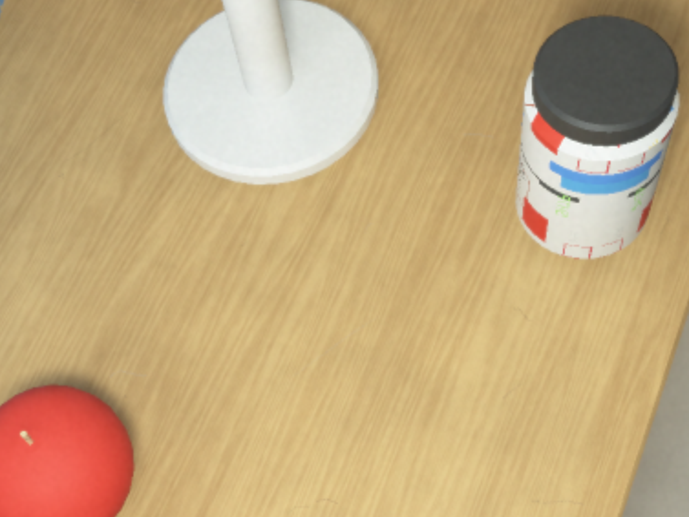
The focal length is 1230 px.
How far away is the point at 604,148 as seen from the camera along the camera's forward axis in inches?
20.46

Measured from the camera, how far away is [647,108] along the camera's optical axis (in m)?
0.508

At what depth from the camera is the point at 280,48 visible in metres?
0.618

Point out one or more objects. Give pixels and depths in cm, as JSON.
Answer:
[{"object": "jar", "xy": [594, 134], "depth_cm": 50.9}]

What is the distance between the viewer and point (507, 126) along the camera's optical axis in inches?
25.37

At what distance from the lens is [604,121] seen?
50.6 cm

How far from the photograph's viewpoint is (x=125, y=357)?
1.974ft

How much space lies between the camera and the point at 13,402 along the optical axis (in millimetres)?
530

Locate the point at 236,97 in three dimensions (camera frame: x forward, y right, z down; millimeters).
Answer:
(650, -57, -85)

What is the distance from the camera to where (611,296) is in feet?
1.957
